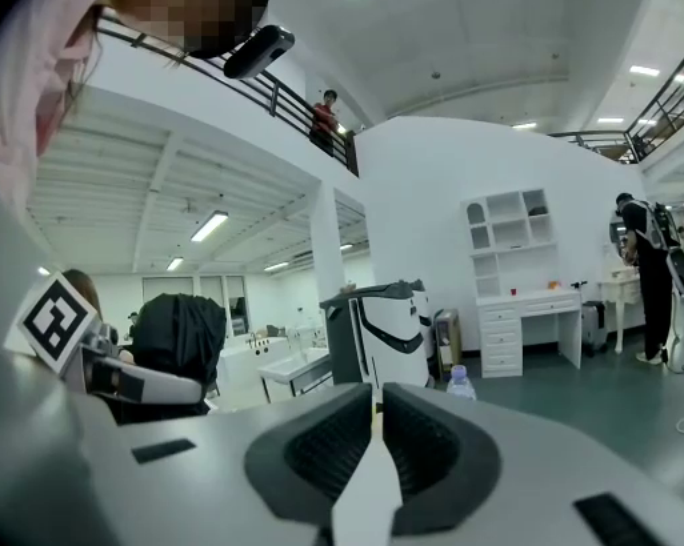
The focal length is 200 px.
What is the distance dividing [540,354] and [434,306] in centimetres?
142.0

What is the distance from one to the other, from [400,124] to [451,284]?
2.532 m

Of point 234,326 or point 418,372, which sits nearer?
point 418,372

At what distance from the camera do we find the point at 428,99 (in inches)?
169.71

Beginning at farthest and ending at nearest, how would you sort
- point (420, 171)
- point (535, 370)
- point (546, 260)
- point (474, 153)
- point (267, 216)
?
point (267, 216), point (420, 171), point (474, 153), point (546, 260), point (535, 370)

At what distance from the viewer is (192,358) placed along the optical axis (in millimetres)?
188

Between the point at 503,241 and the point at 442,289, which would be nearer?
the point at 503,241

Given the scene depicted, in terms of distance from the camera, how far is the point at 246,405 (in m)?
2.442

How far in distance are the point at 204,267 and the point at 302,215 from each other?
4.178m

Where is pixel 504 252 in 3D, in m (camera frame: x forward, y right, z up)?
(1.756, 1.751, 0.250)

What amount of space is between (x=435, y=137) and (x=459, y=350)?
9.228 feet

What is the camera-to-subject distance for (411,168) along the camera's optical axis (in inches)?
100.17

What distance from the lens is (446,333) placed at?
166.7cm

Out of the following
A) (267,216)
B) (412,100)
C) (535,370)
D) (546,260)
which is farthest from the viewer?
(412,100)

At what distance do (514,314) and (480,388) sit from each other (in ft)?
2.420

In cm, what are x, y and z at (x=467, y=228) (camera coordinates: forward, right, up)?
(194.3, 137.3, 51.8)

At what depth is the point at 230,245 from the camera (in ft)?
14.272

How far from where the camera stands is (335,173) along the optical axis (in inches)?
98.30

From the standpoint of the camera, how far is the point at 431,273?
2.381 m

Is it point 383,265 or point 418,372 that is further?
point 383,265

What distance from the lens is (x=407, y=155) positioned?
101.39 inches

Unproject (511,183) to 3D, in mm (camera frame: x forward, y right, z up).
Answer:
(1763, 1944, 1111)

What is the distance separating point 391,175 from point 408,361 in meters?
2.555
